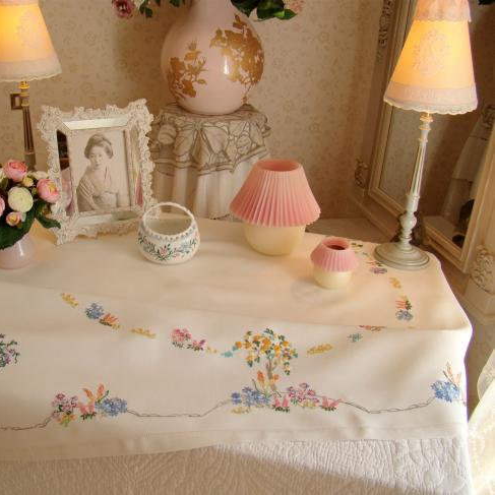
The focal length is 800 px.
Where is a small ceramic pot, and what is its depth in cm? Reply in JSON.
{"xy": [168, 236], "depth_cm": 137.7}
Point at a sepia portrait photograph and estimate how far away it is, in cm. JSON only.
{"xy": [100, 170], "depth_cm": 144.0}
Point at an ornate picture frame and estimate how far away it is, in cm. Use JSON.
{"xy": [99, 168], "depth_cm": 143.8}
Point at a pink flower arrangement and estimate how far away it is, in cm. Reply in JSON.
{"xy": [3, 203], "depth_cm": 131.9}
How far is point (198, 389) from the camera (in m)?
1.157
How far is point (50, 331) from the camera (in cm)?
123.1
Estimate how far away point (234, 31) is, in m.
1.655
